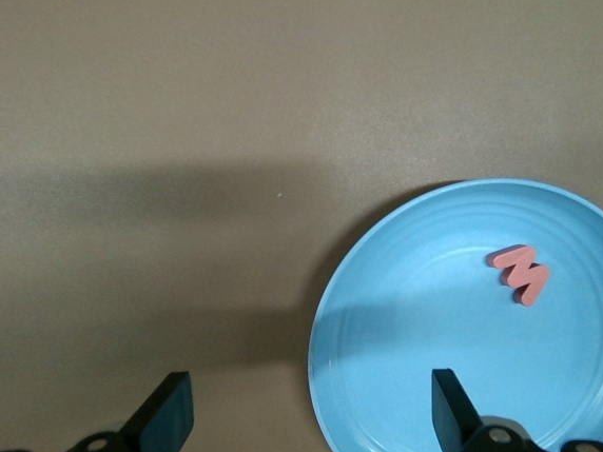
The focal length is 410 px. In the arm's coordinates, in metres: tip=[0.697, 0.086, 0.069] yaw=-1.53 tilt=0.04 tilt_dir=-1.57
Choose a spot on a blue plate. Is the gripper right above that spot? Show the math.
Blue plate: at (422, 319)
Spot straight below the gripper: (314, 331)
Offset right in the picture ~ 0.062 m
Offset up in the picture ~ -0.003 m
Picture right, in the arm's axes = (cos(yaw), sin(yaw)) = (cos(-1.53), sin(-1.53)) = (0.041, -0.999)
Picture up, in the arm's axes = (-sin(yaw), cos(yaw)) = (0.999, 0.041)
Move = offset right * picture right + offset up * picture up = 0.062 * (0.041, -0.999) + (-0.003) * (0.999, 0.041) = (0.000, -0.062) m
Goal = tip + move = (0.697, 0.086) + (0.000, -0.062) = (0.697, 0.024) m
Distance to move = sqrt(0.000**2 + (-0.062)**2) = 0.062 m
Lined up (within 0.02 m)? 0.062 >= 0.02, so no
